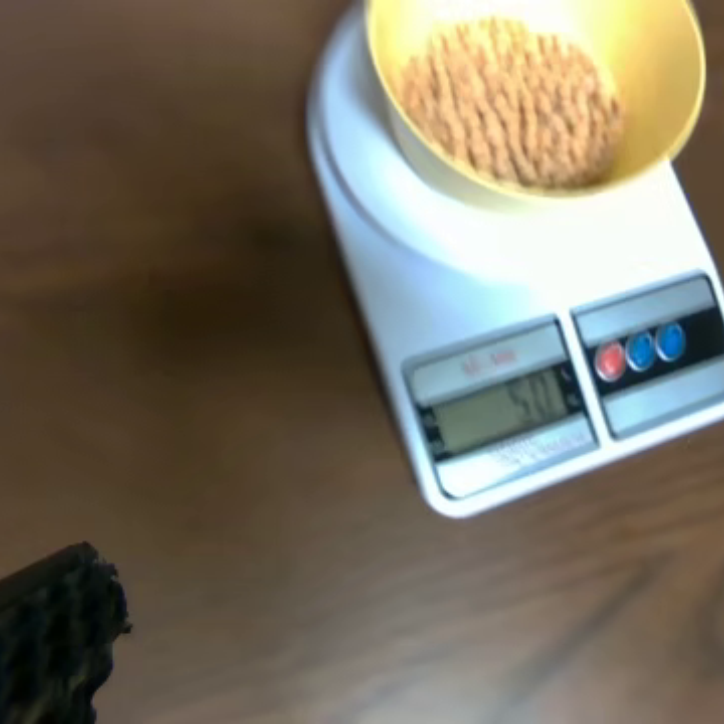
What two moves in the plane at right angles to the fingers would put the TCP in line with the yellow bowl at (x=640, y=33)? Use a full sentence.
For the TCP to aim directly at the yellow bowl, the required in-plane correction is 3 inches right and 3 inches up.
